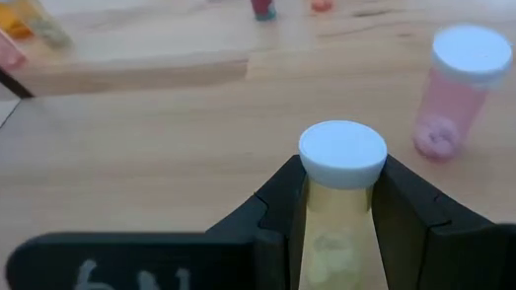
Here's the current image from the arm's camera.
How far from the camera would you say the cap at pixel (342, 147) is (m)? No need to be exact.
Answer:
0.10 metres or so.
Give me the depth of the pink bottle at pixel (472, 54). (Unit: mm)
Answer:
It's 112 millimetres away.
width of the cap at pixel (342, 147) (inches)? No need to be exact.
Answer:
1 inch
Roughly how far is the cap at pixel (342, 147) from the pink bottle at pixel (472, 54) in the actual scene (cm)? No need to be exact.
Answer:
Roughly 6 centimetres.
